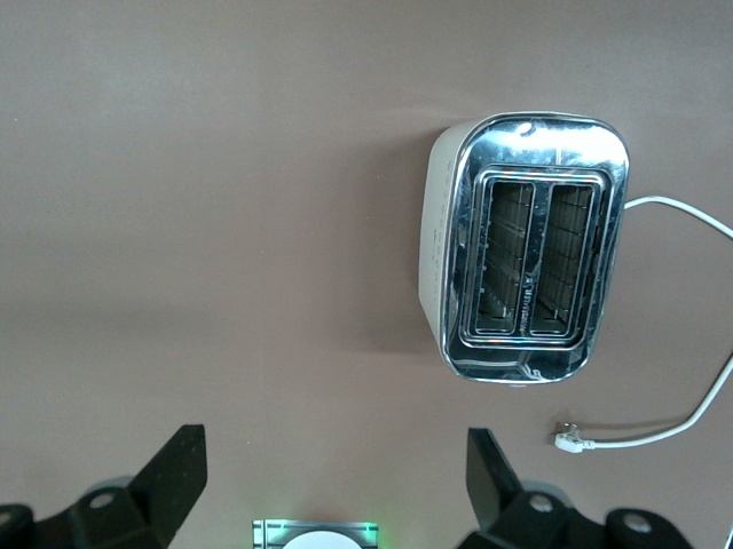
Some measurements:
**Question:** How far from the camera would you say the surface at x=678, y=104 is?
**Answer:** 531 millimetres

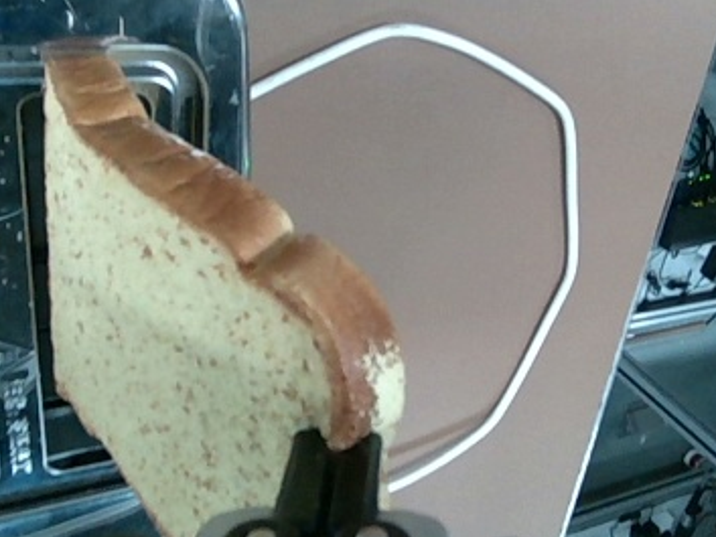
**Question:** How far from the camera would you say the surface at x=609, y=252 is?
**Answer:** 622 millimetres

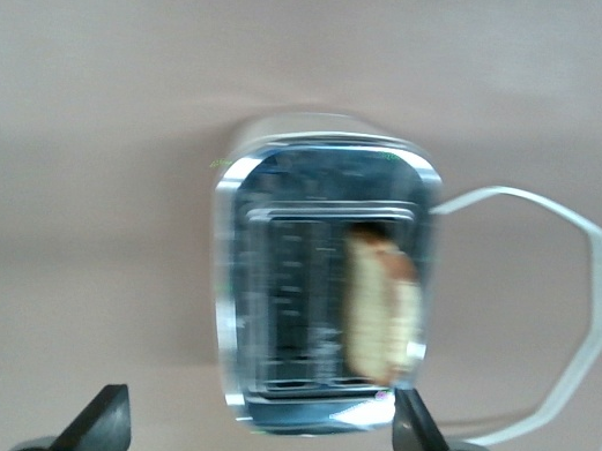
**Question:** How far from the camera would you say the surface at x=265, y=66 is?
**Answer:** 439 millimetres

